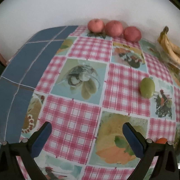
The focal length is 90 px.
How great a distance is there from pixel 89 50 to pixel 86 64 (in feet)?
0.209

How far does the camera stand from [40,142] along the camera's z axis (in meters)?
0.064

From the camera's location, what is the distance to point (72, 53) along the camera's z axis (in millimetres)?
244

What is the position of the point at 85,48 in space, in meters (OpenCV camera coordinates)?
(-0.014, -0.137, 0.253)

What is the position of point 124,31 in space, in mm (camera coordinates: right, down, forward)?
(143, -242, 268)

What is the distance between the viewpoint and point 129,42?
28.7cm

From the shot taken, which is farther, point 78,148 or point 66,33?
point 66,33

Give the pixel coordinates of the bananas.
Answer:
(172, 49)

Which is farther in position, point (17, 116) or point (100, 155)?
point (17, 116)

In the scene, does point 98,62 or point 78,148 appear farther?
point 98,62

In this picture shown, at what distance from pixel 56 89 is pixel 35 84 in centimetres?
7.3

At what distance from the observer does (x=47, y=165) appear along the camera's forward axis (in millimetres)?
111

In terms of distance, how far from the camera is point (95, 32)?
30.3cm

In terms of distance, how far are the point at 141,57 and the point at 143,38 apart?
20.8cm

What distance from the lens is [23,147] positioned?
0.043 meters

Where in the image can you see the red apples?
(113,28)

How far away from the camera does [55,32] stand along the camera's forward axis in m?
0.335

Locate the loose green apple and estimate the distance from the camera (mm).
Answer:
[147,87], 158 mm

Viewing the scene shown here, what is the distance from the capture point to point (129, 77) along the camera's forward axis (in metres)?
0.205

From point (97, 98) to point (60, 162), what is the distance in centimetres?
16.0
